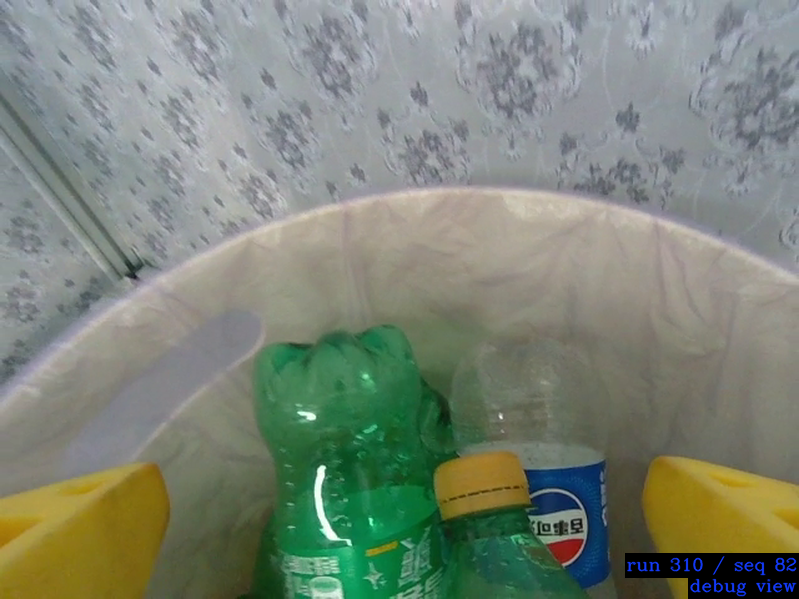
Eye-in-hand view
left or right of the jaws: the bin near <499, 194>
It's right for the bin near <499, 194>.
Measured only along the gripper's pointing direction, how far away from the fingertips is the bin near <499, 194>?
Looks like 0.105 meters.
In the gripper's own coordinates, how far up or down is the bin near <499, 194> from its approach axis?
Nudge it 0.032 meters up.
